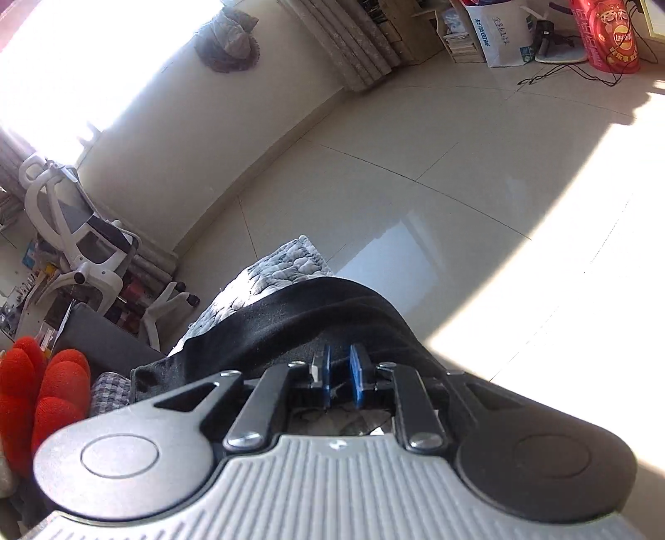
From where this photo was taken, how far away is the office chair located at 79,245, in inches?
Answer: 37.2 inches
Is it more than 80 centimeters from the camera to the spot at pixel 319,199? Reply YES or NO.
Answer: YES
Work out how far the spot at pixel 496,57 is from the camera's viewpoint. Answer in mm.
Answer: 983 millimeters
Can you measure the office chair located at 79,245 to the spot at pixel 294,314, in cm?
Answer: 127.0 centimeters
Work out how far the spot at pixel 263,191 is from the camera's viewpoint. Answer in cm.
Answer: 175.2 centimeters
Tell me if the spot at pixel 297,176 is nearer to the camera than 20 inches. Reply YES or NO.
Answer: NO
